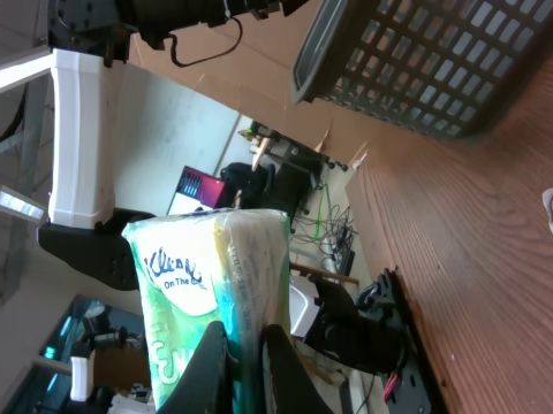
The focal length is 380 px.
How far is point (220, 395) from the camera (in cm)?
6.9
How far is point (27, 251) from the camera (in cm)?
361.7
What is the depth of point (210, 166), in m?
3.83
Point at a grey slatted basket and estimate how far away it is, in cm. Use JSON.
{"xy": [425, 63], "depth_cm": 48.0}
